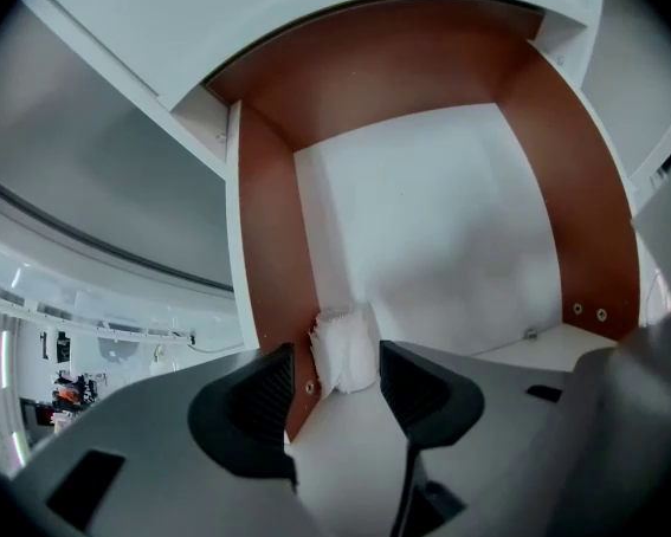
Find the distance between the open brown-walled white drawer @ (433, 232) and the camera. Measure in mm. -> about 156 mm
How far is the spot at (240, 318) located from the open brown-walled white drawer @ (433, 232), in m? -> about 0.173 m
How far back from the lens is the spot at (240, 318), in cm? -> about 9.7 cm
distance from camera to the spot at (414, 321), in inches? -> about 6.3 in
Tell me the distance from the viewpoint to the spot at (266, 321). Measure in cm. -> about 10.7 cm
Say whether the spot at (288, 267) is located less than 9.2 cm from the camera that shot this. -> no
